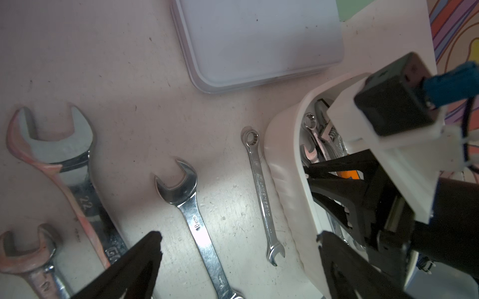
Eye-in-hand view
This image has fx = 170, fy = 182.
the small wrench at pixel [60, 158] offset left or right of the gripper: left 5 in
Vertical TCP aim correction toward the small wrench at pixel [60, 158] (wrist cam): up
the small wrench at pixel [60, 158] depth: 5 in
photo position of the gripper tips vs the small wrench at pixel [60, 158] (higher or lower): lower
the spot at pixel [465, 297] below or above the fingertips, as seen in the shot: below
